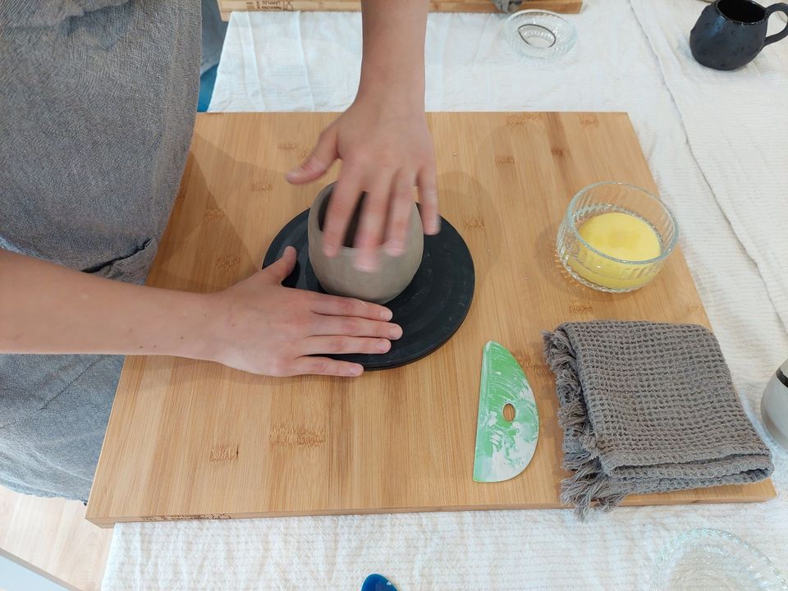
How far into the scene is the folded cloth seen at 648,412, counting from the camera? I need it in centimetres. 58.4 cm
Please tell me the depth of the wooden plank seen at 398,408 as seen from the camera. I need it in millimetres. 602 mm
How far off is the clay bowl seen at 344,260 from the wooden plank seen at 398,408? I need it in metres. 0.131 m
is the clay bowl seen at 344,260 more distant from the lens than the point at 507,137 No
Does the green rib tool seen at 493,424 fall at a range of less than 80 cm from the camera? Yes
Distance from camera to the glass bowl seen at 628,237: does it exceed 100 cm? No
